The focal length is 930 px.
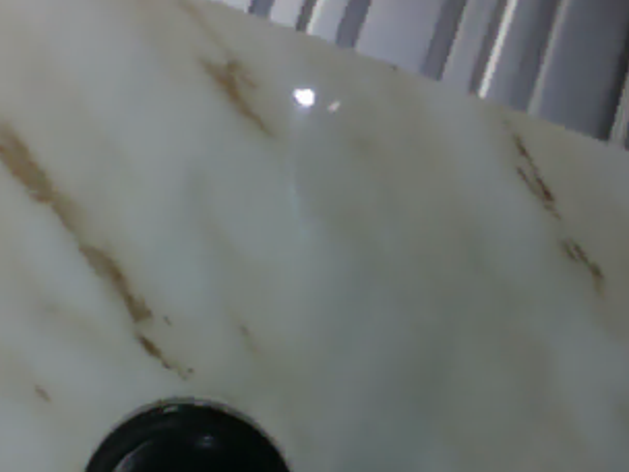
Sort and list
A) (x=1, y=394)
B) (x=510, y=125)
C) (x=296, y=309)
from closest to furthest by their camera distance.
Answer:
(x=1, y=394) → (x=296, y=309) → (x=510, y=125)

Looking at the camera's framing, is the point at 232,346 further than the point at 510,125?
No

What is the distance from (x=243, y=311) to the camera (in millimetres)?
380

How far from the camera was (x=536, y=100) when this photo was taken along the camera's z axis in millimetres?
418

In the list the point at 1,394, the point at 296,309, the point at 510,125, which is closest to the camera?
the point at 1,394

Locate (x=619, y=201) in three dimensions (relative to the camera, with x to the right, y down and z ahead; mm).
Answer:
(128, -14, 416)

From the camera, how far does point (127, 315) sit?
37.1cm

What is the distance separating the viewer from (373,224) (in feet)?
1.29

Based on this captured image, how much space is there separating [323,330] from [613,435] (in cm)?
12.6

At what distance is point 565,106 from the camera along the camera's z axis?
1.376 ft

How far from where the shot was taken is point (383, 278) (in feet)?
1.29

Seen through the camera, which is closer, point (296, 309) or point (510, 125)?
point (296, 309)

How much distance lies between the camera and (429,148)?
404 millimetres

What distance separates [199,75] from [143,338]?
0.11 meters

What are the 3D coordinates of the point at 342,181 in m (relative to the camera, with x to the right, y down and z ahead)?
(0.011, -0.023, 0.395)

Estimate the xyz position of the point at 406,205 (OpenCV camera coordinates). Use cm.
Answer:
(3.8, -1.2, 39.8)

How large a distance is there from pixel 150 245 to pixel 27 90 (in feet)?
0.27

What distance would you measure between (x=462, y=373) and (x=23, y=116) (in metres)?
0.21

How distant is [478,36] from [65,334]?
21.7cm

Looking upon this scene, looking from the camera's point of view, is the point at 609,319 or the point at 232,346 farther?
the point at 609,319

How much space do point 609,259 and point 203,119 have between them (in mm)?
180

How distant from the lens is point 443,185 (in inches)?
15.84

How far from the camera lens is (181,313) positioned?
0.38 meters
